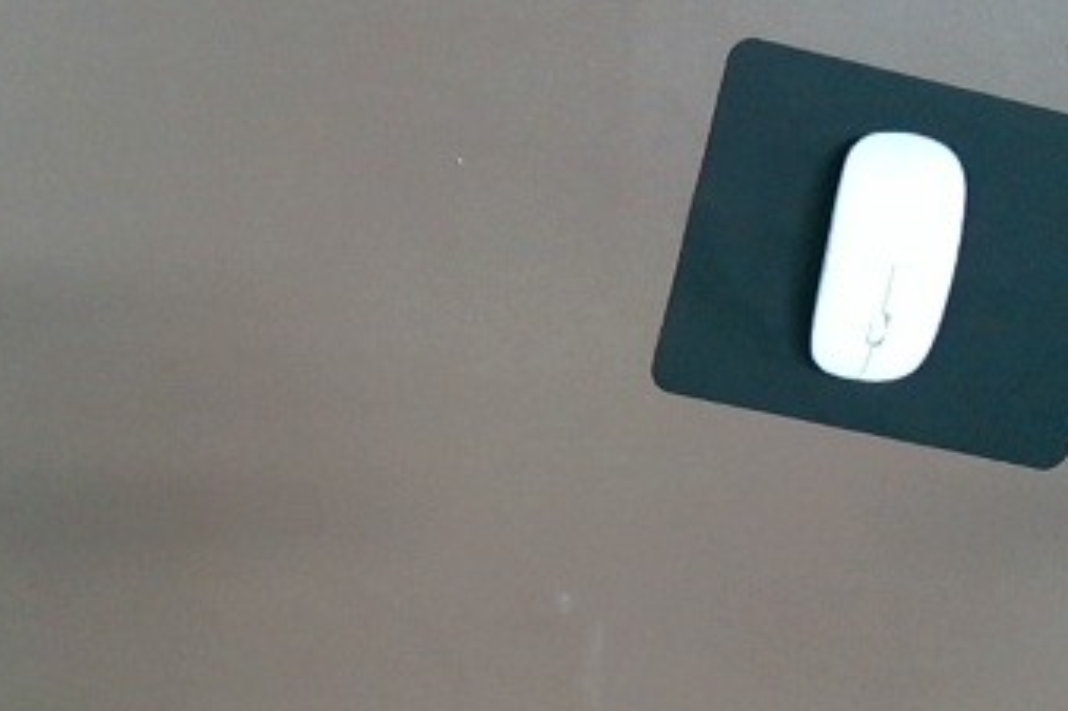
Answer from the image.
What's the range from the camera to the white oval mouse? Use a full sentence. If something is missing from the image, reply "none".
From the viewpoint of this photo, the white oval mouse is 544mm away.
